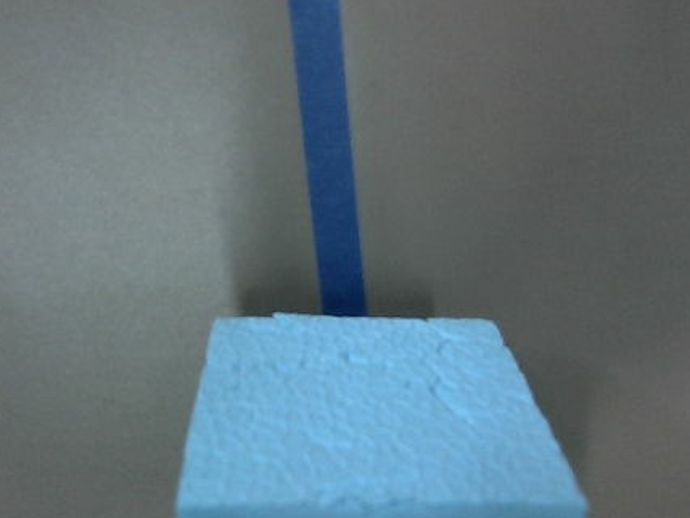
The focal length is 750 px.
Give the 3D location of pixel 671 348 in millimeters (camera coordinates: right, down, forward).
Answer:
(73, 20, 172)

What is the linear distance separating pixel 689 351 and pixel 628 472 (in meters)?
0.03

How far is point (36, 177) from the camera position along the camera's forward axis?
6.13 inches

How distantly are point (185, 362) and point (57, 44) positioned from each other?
74mm

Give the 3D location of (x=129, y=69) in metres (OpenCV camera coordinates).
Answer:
(-0.043, -0.038, 0.149)

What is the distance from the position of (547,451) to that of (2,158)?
0.397 ft

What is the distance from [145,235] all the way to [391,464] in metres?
0.08

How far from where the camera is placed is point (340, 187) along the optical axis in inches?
6.21

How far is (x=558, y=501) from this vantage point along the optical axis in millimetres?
109

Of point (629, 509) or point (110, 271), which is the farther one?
point (629, 509)

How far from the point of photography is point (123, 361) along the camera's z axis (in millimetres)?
171

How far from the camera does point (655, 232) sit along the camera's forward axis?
162 mm

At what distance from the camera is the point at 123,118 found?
152mm

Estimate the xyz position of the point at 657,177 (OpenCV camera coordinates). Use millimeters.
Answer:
(64, -17, 158)

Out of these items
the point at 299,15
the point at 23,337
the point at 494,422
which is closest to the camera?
the point at 494,422

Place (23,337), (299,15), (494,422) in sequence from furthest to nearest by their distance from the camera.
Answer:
(23,337), (299,15), (494,422)

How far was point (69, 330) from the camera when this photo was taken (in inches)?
6.62

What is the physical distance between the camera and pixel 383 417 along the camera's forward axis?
12.3 centimetres

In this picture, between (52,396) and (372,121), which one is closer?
(372,121)

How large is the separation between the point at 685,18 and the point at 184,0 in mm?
97

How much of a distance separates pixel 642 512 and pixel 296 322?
0.10m

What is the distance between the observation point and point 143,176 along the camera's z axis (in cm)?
15.6

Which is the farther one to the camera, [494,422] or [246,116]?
[246,116]
